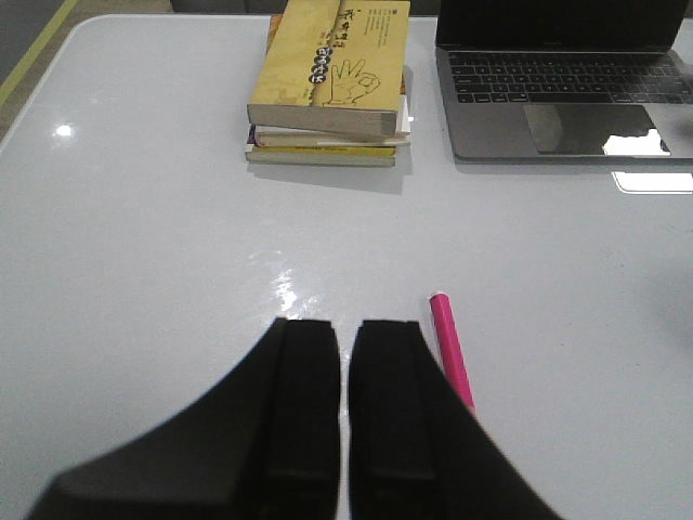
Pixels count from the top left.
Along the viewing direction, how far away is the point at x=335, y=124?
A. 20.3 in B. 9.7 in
A. 20.3 in
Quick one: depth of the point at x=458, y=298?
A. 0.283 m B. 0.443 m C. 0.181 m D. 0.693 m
B. 0.443 m
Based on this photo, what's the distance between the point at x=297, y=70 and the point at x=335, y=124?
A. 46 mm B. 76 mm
B. 76 mm
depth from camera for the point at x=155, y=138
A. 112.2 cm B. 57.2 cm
B. 57.2 cm
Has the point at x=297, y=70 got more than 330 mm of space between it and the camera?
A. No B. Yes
B. Yes
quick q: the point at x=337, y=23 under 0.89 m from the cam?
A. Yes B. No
A. Yes
